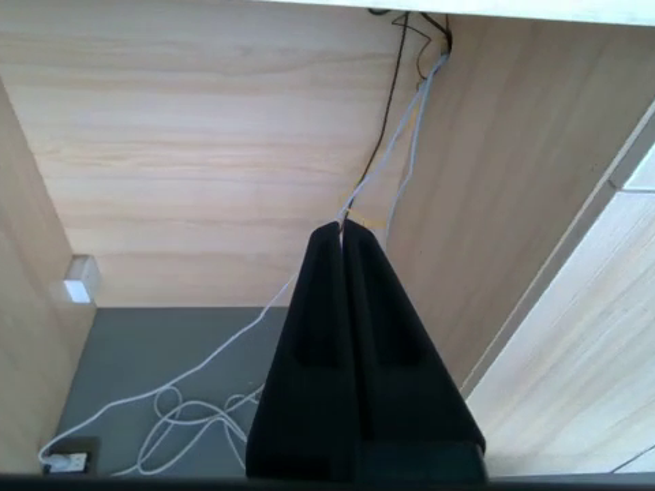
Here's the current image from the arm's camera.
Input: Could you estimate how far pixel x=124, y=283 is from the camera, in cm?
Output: about 106.4 cm
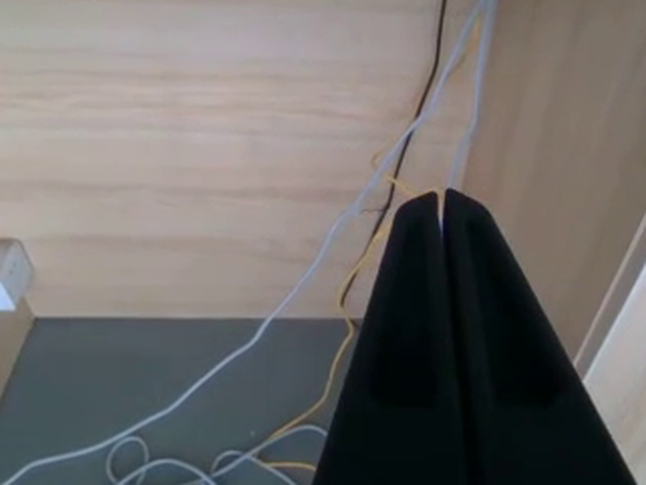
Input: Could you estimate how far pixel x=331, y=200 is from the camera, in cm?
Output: about 96.5 cm
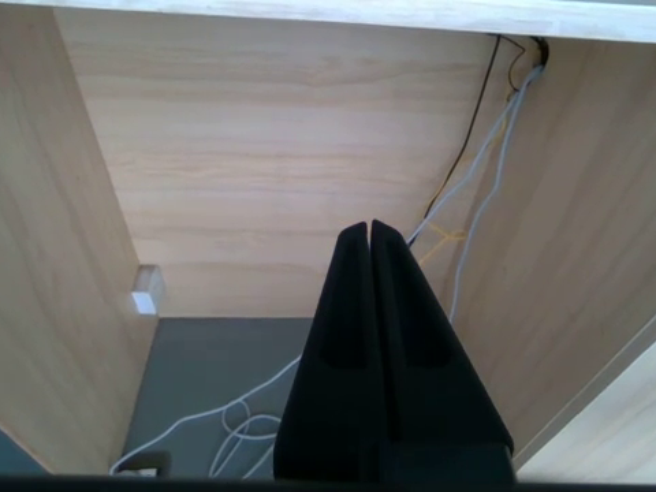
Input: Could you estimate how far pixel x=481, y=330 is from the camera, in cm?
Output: about 84.8 cm
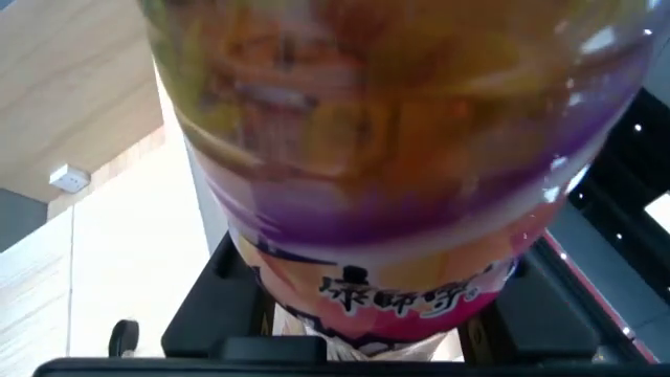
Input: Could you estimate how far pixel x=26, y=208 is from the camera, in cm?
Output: about 113.0 cm
